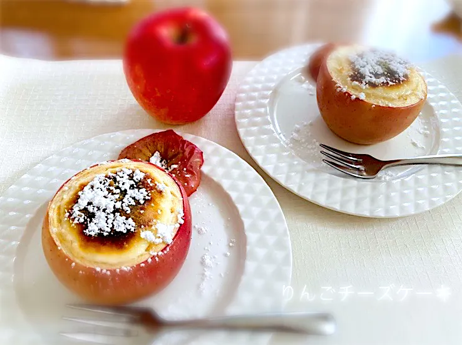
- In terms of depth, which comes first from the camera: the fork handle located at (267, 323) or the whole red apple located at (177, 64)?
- The fork handle.
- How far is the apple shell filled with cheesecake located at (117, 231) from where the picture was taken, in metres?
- About 0.347 metres.
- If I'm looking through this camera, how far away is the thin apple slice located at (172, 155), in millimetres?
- About 435 millimetres.
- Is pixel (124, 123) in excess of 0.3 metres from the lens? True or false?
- True.
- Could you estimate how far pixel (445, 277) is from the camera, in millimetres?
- About 390 millimetres.
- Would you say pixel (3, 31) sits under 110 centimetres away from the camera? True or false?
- True.
